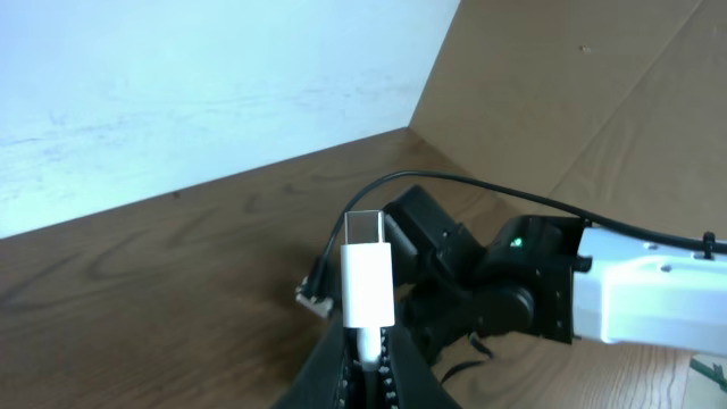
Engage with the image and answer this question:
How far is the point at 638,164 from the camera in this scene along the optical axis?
2.267ft

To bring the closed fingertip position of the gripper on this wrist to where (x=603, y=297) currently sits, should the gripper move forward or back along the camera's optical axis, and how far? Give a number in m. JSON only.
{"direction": "forward", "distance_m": 0.115}

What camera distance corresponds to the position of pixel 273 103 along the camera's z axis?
0.65 metres

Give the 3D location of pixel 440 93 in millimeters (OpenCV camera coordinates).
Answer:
(189, -284, 943)

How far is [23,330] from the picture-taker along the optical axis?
1.345 ft

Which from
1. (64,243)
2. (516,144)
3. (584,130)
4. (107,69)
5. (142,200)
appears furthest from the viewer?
(516,144)

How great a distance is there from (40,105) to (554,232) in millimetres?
543

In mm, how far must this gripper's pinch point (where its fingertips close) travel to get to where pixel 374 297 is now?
16

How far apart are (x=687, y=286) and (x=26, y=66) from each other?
0.59 metres

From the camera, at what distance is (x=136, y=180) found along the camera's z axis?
1.834ft

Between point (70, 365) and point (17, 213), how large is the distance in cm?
22.0

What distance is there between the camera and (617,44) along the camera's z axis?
661 millimetres

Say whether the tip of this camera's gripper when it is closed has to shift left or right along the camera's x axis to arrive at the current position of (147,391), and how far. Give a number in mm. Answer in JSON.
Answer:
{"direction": "left", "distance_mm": 240}

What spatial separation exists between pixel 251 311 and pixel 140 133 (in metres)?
0.30

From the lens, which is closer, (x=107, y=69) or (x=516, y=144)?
(x=107, y=69)

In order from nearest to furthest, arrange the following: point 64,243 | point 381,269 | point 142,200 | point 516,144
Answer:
point 381,269 < point 64,243 < point 142,200 < point 516,144

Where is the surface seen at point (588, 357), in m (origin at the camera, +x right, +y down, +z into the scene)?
(0.379, 0.259, 0.622)

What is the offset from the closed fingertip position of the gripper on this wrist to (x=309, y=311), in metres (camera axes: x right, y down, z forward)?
(-0.081, 0.120, 0.435)

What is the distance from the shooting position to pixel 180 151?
58.1cm

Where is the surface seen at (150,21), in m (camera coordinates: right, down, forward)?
(-0.259, -0.221, 0.438)

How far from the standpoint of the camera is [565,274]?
0.709 feet

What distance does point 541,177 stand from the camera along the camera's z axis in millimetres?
828

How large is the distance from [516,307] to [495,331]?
1.09 inches

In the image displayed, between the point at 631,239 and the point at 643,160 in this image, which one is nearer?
the point at 631,239

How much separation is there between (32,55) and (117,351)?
0.34m

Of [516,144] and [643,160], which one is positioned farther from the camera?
[516,144]

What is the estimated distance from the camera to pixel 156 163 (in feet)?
1.85
